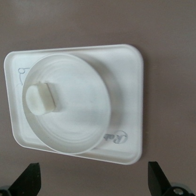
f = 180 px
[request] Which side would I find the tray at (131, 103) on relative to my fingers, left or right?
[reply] The answer is right.
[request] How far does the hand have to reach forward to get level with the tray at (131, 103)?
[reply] That'd be 6.6in.
